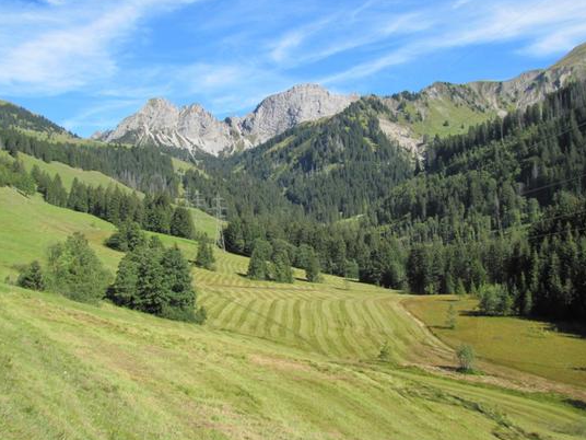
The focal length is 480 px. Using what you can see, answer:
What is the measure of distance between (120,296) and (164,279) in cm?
716

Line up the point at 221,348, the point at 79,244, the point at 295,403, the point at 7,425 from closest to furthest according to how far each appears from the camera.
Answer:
the point at 7,425 < the point at 295,403 < the point at 221,348 < the point at 79,244

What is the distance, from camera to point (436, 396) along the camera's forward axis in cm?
4443

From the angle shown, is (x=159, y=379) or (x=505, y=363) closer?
(x=159, y=379)

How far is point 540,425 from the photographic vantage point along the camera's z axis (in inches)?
1683

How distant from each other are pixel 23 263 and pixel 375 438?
2669 inches

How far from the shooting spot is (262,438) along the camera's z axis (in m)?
23.4

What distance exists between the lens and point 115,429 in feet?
57.7

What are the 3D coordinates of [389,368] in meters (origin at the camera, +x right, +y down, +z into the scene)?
(12.38, 18.96, 62.57)

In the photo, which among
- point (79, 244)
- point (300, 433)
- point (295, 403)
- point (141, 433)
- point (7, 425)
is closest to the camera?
point (7, 425)

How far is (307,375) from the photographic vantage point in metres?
40.5

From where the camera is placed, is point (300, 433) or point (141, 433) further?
point (300, 433)

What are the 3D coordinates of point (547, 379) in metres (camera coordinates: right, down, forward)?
(33.81, 21.16, 65.07)

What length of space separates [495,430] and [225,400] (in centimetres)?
2269

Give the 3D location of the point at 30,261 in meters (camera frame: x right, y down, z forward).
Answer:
(-42.99, 6.71, 79.38)

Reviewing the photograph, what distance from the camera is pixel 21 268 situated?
236 feet

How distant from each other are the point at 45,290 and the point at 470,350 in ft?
182

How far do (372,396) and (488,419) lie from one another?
10699 mm

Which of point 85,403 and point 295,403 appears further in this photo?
point 295,403

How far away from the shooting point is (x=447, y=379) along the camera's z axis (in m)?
59.7

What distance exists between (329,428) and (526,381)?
44398mm

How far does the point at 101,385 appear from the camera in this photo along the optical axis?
22090 mm

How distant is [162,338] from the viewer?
40014 millimetres
